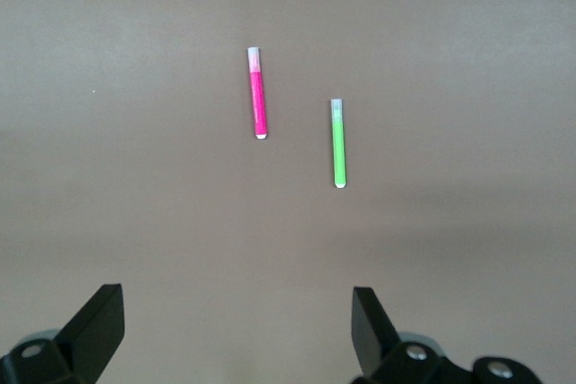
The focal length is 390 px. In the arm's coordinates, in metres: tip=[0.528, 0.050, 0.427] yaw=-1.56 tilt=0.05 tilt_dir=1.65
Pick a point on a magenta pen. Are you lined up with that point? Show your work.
Magenta pen: pixel (257, 92)
Spot straight below the gripper: (272, 160)
Gap right in the picture ≈ -0.020 m
Gap up in the picture ≈ 0.102 m
Picture right, in the arm's axes = (cos(yaw), sin(yaw)) = (cos(-1.56), sin(-1.56)) = (0.011, -1.000)
Picture up, in the arm's axes = (-sin(yaw), cos(yaw)) = (1.000, 0.011)
Move = gap right × picture right + gap up × picture up = -0.020 × (0.011, -1.000) + 0.102 × (1.000, 0.011) = (0.102, 0.021) m
New position = tip + move = (0.528, 0.050) + (0.102, 0.021) = (0.630, 0.071) m
Length of the move = √(0.102² + 0.021²) = 0.104 m
Lined up (within 0.02 m)? 0.104 ≥ 0.02, so no
